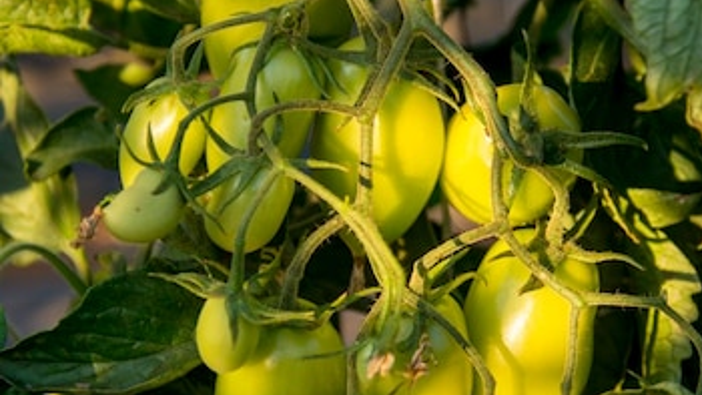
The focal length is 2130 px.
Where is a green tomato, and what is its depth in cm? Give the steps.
Position in the image: (390, 147)
Endpoints: (345, 45), (410, 225)
Size in the image = sqrt((410 - 345)**2 + (225 - 45)**2) = 191 px
Actual size ~ 6.3 cm
Depth = focal length * actual size / size in the image = 2130 * 6.3 / 191 = 70.3 cm
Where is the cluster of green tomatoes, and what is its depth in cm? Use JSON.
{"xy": [416, 327], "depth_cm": 66.0}
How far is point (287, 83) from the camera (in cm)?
68.7
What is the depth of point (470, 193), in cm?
70.7
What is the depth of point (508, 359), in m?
0.70
